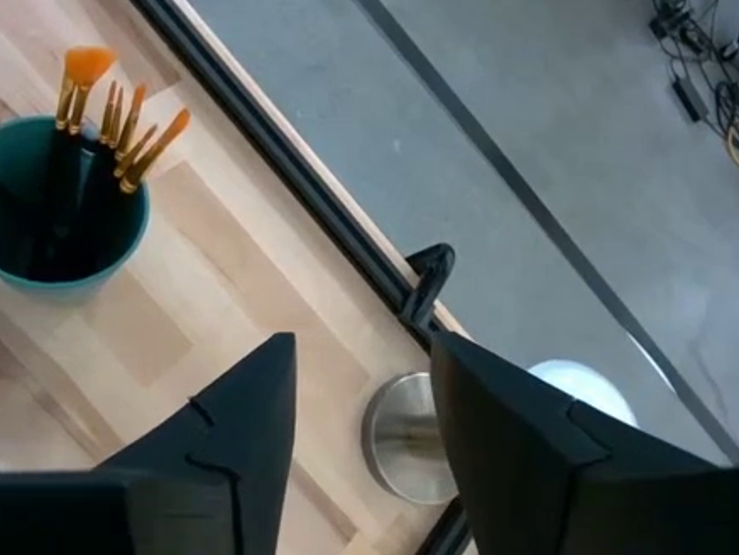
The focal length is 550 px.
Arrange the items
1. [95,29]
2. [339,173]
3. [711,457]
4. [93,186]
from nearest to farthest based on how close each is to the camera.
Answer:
[93,186] < [95,29] < [339,173] < [711,457]

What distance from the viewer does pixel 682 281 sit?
2046 mm

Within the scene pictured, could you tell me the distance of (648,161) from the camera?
6.975 ft

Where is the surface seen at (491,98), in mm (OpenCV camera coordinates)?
(394, -585, 1827)

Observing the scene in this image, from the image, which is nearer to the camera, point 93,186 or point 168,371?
point 93,186

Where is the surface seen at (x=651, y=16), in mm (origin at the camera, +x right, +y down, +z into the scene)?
(1185, -1103, 2383)

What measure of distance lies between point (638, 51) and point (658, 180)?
0.56m

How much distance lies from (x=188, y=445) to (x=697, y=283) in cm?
235.3

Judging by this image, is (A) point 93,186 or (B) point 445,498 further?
(B) point 445,498

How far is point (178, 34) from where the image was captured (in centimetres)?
41.5

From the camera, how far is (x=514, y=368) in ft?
0.29

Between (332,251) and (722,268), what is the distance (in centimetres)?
219.4

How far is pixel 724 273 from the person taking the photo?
217.3cm

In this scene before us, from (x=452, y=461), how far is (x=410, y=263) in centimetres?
38.7

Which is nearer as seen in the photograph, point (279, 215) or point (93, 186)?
point (93, 186)

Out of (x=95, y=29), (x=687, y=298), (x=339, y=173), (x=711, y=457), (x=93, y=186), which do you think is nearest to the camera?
(x=93, y=186)

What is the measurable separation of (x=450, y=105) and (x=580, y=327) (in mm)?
798

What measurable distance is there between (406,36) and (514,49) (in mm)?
446

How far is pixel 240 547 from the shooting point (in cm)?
6.4

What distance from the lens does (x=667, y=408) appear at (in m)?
1.85

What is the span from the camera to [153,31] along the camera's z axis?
1.375ft

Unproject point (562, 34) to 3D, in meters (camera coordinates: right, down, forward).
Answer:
(0.711, -0.902, 2.080)

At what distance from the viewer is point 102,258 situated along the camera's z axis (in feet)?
1.00
